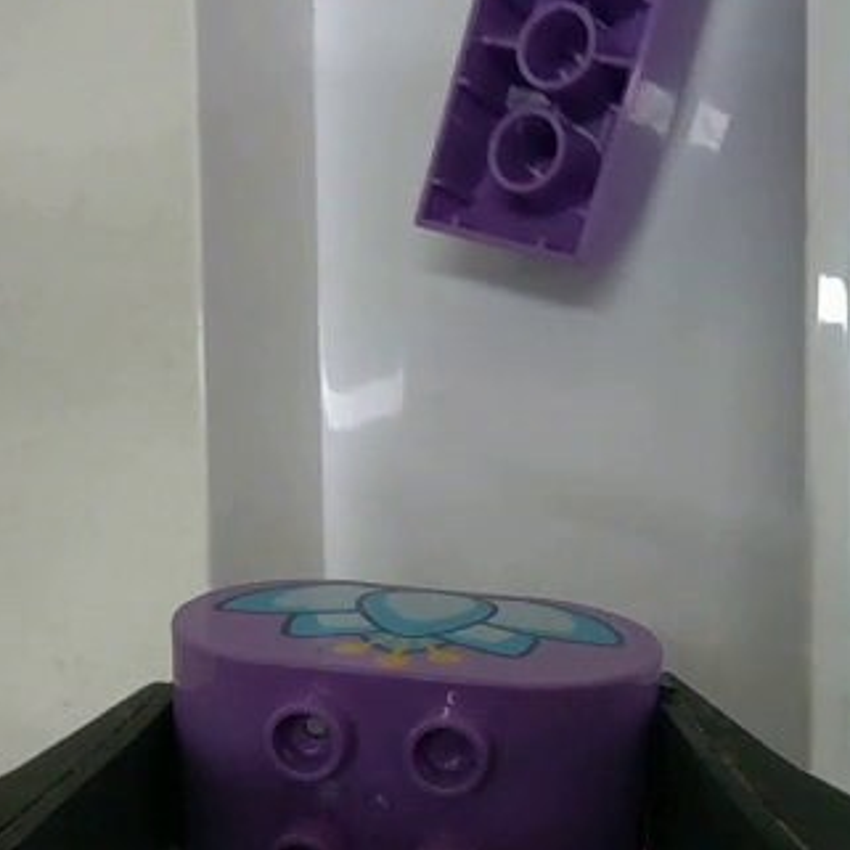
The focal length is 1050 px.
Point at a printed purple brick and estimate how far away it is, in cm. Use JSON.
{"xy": [411, 755], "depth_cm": 11.3}
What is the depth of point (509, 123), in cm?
16.6
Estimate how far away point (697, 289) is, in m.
0.176
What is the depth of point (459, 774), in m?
0.115
